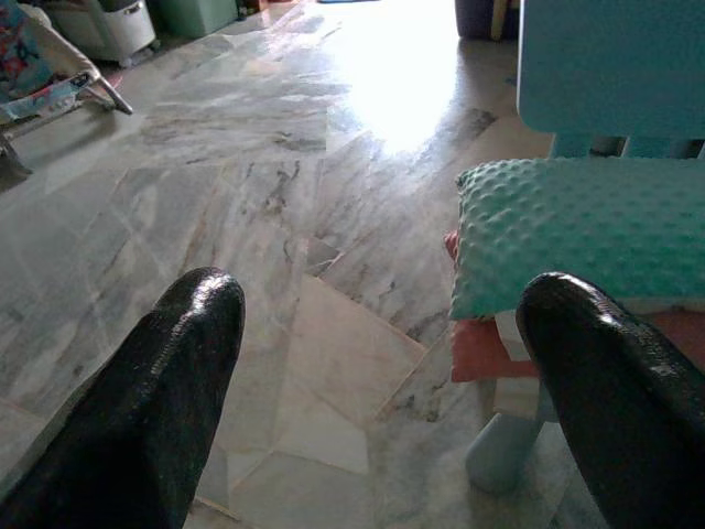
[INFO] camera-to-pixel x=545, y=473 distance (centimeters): 76
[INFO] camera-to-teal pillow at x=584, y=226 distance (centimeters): 47
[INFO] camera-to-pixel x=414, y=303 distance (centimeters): 101
